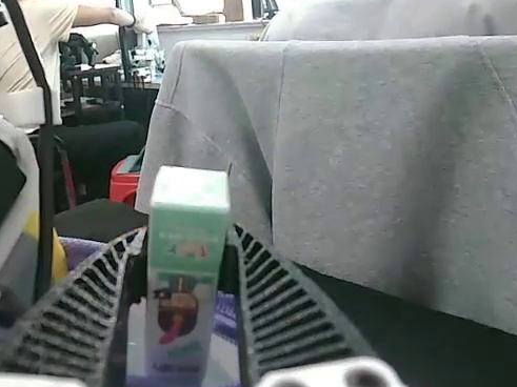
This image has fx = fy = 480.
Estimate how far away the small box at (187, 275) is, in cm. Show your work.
Physical span ≈ 1.7 cm
Edges: (148, 272), (217, 279)
Apparent span = √((217 - 148)² + (279 - 272)²) = 69 px
Distance from the camera = focal length · physical span / apparent span = 480 · 1.7 / 69 = 11.8 cm
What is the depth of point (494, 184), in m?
0.404
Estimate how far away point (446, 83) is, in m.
0.406
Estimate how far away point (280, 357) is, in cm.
8.4
